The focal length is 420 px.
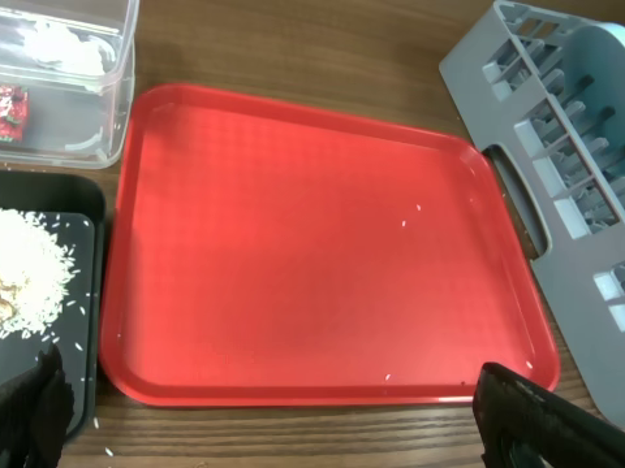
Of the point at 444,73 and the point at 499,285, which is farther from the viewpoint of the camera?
the point at 444,73

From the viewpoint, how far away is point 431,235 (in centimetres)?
44.8

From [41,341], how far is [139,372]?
70mm

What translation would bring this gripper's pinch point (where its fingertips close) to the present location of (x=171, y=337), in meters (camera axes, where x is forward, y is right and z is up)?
(0.210, -0.095, -0.043)

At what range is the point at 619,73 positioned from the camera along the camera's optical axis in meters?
0.464

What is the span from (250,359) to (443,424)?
17.0cm

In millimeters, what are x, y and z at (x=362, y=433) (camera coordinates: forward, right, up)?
(327, 38, -153)

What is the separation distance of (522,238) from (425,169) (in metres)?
0.135

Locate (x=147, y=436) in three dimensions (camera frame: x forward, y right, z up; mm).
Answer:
(272, -110, -136)

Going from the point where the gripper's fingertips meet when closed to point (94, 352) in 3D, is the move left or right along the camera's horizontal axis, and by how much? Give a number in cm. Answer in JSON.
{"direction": "left", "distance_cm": 13.6}

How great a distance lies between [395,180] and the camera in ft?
1.535

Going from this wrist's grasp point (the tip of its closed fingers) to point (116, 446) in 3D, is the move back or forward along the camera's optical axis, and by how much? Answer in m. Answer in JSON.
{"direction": "forward", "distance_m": 0.168}

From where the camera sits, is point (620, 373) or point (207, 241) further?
point (620, 373)

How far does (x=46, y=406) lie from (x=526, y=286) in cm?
45.7

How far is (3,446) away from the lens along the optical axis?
0.069 metres

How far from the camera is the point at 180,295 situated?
32.2 centimetres

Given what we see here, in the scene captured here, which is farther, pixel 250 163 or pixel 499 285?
pixel 499 285

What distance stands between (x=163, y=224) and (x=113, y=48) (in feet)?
0.673

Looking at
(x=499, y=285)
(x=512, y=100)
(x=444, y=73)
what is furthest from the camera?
(x=444, y=73)

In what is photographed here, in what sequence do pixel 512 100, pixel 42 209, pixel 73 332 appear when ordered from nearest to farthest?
pixel 73 332
pixel 42 209
pixel 512 100

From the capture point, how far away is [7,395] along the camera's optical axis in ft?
0.229

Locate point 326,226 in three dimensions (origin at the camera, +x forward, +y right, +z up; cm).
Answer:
(40.5, 1.2, 0.7)

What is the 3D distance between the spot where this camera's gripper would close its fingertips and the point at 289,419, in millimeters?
241

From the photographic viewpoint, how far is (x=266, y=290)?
1.154 feet

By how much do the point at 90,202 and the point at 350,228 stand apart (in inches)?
9.17

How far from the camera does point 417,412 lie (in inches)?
13.89

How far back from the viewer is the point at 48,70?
347mm
